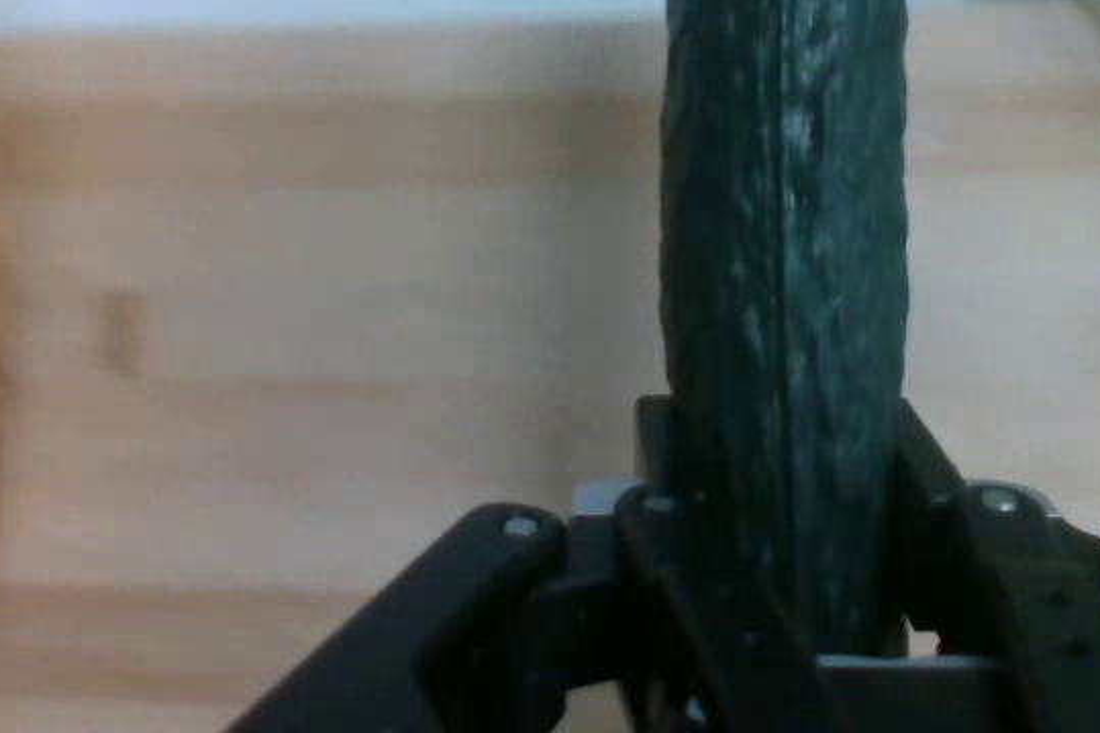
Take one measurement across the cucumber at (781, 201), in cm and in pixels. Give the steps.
Actual span ~ 3.1 cm
Opposite edges: (662, 200), (905, 203)
Span in pixels = sqrt((905 - 662)**2 + (203 - 200)**2) = 243 px
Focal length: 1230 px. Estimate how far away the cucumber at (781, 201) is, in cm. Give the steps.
Depth = focal length * actual span / span in pixels = 1230 * 3.1 / 243 = 15.7 cm
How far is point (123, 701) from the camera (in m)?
0.28
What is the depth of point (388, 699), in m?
0.10
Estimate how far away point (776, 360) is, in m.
0.15
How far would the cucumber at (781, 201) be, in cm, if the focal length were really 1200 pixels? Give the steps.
Depth = focal length * actual span / span in pixels = 1200 * 3.1 / 243 = 15.3 cm
